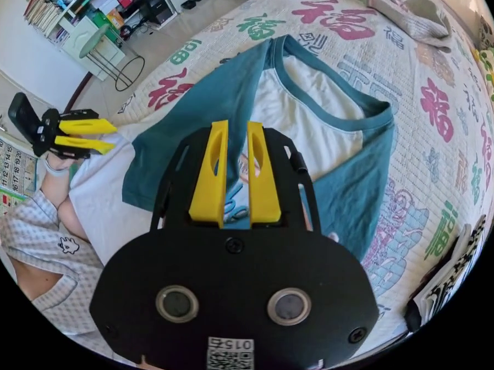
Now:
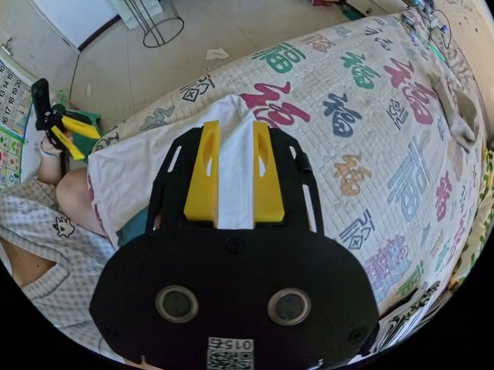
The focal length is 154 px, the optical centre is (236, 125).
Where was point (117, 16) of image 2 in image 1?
[89, 73]
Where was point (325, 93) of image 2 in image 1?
[216, 61]
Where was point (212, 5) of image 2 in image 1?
[166, 34]
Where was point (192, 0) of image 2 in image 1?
[148, 36]
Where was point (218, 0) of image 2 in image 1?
[170, 28]
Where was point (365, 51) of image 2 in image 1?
[269, 9]
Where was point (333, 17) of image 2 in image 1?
hidden
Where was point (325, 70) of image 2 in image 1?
[219, 43]
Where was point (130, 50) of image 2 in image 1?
[107, 99]
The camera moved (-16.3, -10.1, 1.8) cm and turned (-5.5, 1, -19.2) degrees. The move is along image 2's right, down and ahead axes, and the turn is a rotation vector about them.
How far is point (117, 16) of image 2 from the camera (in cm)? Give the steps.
In image 1: (89, 73)
Lens distortion: too large to triangulate
Depth by eye ≈ 135.0 cm
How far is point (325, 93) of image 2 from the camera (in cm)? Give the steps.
In image 1: (216, 61)
Lens distortion: too large to triangulate
Depth by eye ≈ 25.9 cm
